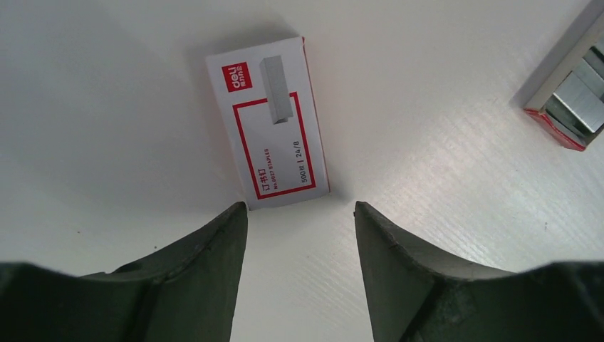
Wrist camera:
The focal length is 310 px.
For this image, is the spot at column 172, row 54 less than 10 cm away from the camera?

No.

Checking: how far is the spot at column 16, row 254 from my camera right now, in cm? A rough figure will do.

15 cm.

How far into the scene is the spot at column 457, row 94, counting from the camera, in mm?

145 mm.

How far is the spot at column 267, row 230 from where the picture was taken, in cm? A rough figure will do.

16 cm.

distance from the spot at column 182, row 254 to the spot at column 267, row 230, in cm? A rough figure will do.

8 cm.

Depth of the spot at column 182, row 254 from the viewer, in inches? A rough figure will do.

3 in.

